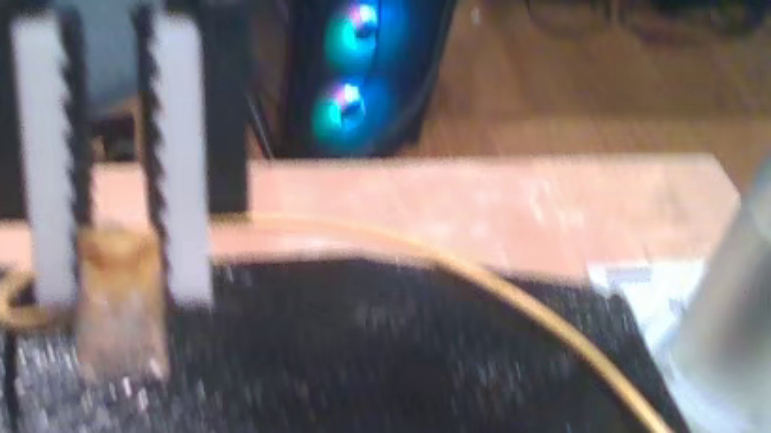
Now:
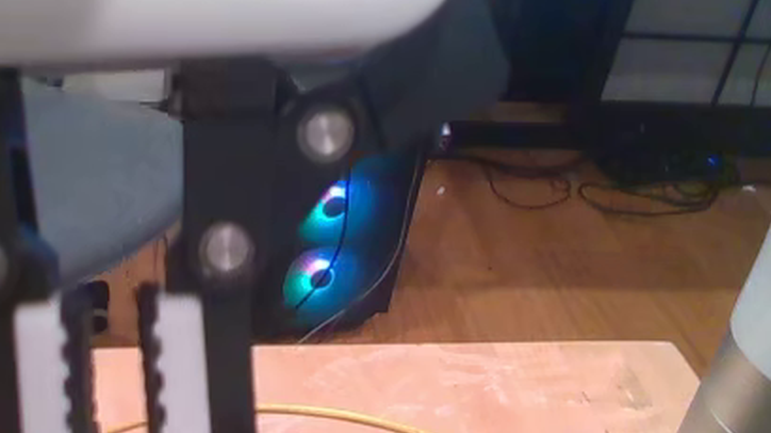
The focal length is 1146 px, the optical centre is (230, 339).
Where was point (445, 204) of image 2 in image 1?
[480, 30]
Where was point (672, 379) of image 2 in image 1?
[711, 195]
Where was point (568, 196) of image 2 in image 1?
[608, 22]
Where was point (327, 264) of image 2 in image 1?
[356, 92]
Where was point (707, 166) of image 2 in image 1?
out of view
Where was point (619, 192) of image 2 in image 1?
[661, 17]
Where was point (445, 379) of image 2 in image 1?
[481, 197]
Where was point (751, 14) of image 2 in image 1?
out of view
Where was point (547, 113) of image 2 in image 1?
out of view
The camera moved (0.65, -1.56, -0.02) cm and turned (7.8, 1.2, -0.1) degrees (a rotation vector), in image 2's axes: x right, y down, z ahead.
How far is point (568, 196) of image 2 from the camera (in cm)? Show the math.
Match in image 1: (608, 22)
Lens distortion: small
Corrected for the turn = (608, 22) rotated by (-7.8, -1.2, 0.1) degrees = (572, 187)
Parallax in y = 187 − 196 = -9 px, too small to triangulate
Estimated depth ≈ 254.0 cm
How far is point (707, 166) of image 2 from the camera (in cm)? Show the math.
Match in image 1: out of view, so can't triangulate
Estimated depth ≈ 270.0 cm
